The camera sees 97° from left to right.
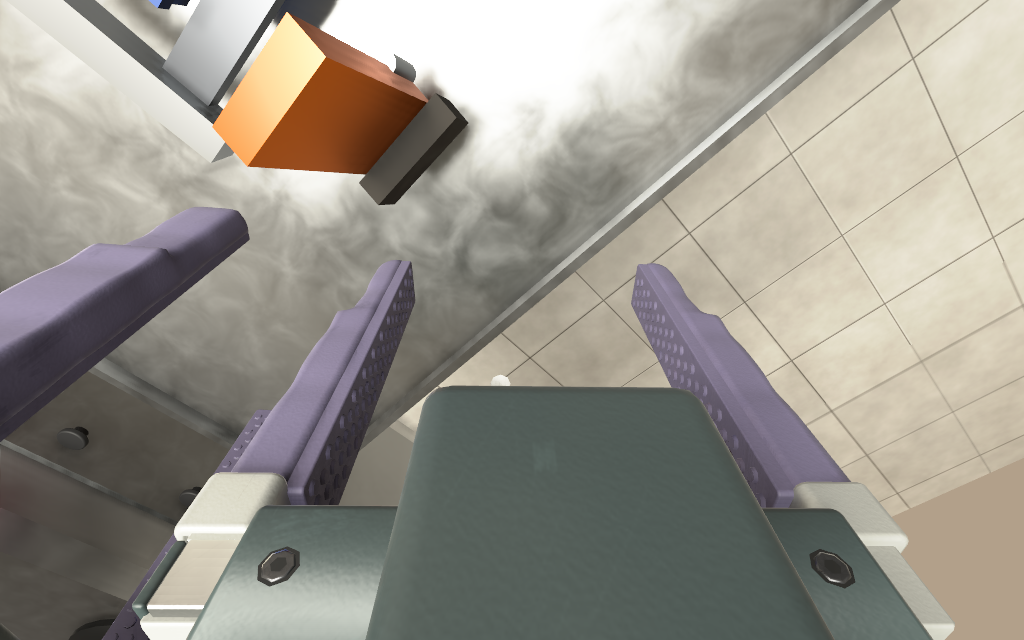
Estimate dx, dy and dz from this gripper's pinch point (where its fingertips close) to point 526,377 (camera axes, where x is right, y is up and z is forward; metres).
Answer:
(0.051, -0.236, 1.585)

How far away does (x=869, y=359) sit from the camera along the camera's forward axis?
5.636 feet

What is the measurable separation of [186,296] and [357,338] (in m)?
0.58

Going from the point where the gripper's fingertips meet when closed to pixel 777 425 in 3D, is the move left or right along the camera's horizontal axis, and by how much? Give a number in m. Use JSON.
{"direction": "right", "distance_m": 0.049}

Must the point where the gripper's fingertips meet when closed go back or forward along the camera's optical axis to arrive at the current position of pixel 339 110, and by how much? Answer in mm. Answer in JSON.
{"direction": "forward", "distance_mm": 117}

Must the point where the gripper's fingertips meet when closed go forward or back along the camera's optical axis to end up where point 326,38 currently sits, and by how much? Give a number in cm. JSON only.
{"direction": "forward", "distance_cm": 9.2}

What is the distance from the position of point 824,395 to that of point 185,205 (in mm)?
2109

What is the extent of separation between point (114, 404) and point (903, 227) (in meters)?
2.31

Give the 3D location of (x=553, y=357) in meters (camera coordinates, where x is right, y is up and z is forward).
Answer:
(0.156, -0.141, 1.706)

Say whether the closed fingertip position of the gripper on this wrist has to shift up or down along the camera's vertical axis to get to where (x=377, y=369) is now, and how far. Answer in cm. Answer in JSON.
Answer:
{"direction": "down", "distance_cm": 2.7}

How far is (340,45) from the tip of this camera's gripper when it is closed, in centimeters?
21.4

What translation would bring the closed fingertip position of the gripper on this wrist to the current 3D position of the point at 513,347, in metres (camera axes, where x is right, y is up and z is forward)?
(0.001, -0.116, 1.514)

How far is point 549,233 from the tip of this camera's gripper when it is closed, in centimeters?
37.1

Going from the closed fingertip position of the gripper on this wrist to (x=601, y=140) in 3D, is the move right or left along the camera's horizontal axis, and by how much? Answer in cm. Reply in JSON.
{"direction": "right", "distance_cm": 8.9}

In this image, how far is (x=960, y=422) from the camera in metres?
1.88

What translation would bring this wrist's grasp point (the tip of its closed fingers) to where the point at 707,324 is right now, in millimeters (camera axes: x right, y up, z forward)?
(50, -15, -42)

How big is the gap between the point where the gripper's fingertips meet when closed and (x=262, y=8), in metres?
0.35

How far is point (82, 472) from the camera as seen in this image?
98.4 centimetres

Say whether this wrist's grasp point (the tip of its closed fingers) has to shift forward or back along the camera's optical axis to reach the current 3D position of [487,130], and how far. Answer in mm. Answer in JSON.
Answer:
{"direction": "forward", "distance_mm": 302}

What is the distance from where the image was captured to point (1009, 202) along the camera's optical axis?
4.649 ft
